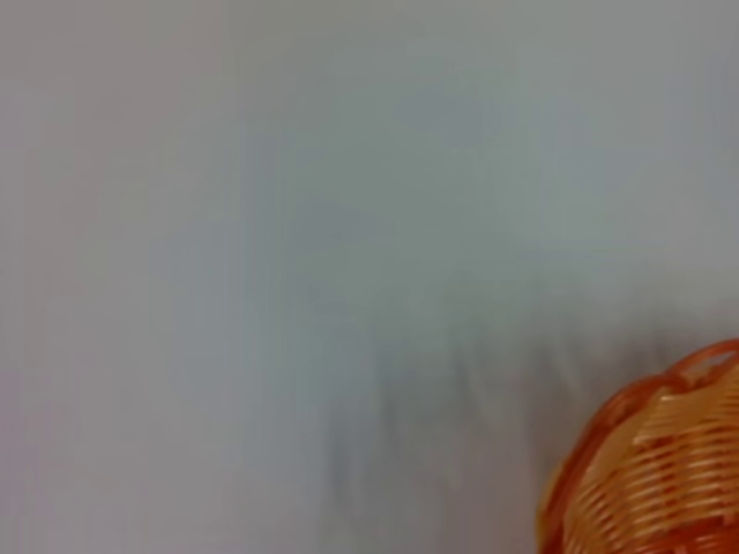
Give me the range from the camera to the point at 629,229. (in inches) Digits only.

8.8

Find the depth of the point at 732,313. (in inches) Digits only.

8.8

Give me the direct distance from the point at 254,347 to the point at 616,215. (in inches) Digits only.

4.7

So is the point at 230,89 further from the camera than 4.9 inches, would you say?

yes

Work out how far the point at 492,317 is from the camera's viewpoint. (in inches) Digits only.

8.7

